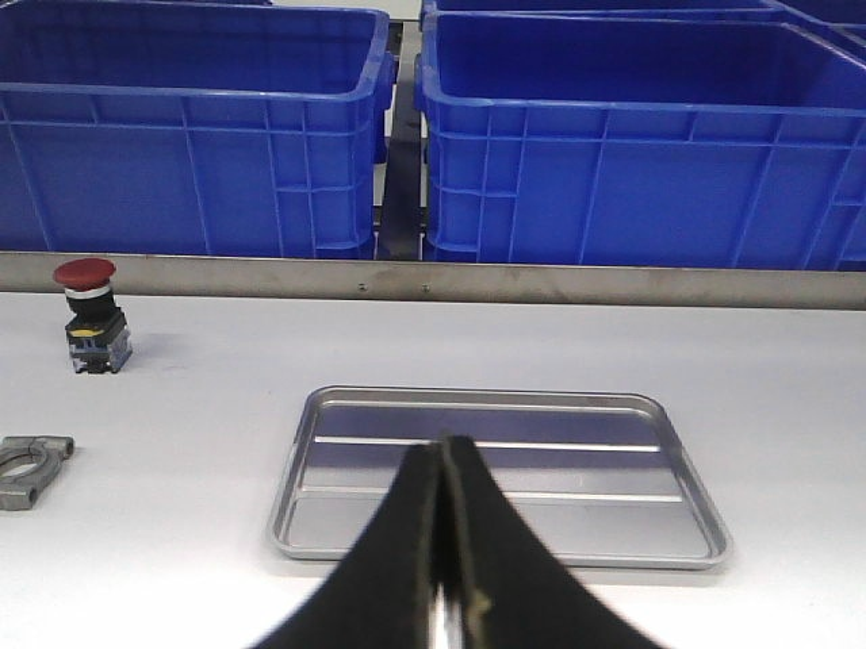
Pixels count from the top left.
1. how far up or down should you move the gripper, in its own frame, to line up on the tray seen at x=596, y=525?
The gripper should go 163 millimeters down.
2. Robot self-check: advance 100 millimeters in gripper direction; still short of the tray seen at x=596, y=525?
Yes
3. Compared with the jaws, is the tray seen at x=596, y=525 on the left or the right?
Pretty sure it's right.
